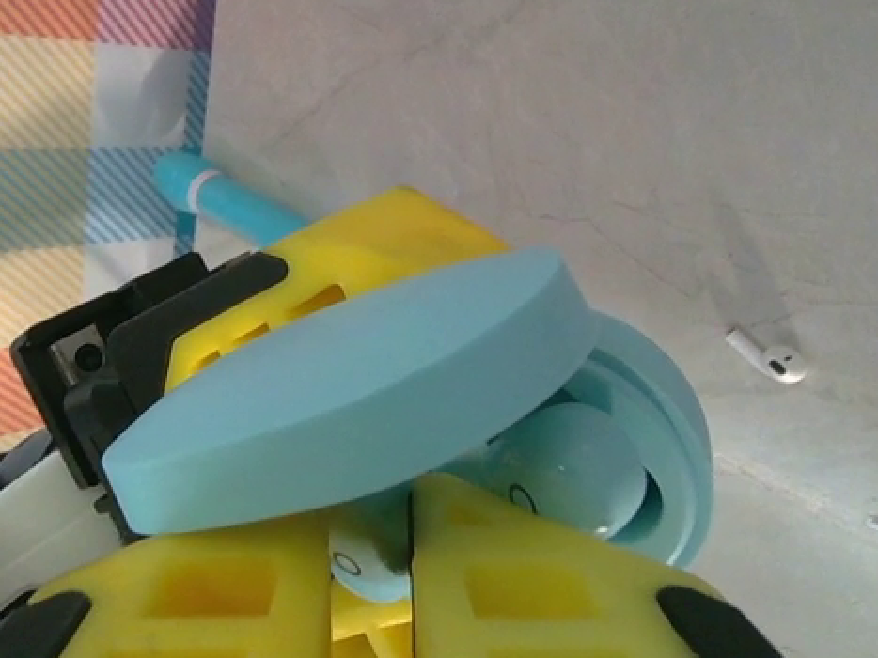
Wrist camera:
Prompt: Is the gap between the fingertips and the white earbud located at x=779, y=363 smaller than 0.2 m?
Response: No.

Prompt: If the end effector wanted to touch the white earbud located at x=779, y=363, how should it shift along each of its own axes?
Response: Right 0.161 m, then down 0.099 m, then forward 0.167 m.

